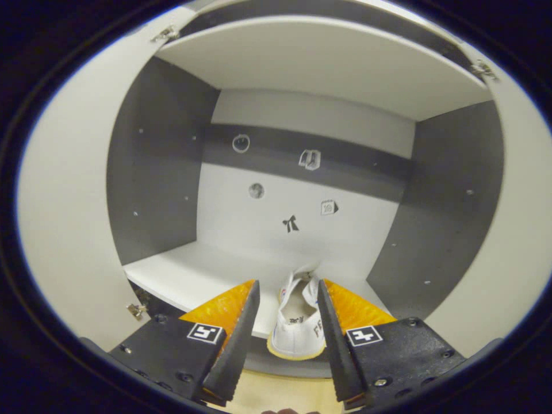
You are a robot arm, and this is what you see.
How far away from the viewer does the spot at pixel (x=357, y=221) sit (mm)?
386 mm
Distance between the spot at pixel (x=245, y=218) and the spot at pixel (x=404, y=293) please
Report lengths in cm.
38.9 cm
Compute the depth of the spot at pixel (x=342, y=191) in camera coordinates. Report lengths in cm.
38.0 cm
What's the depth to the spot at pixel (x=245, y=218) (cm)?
44.6 cm
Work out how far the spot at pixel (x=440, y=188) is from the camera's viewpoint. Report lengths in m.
0.203 m
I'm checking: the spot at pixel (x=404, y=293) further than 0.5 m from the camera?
No
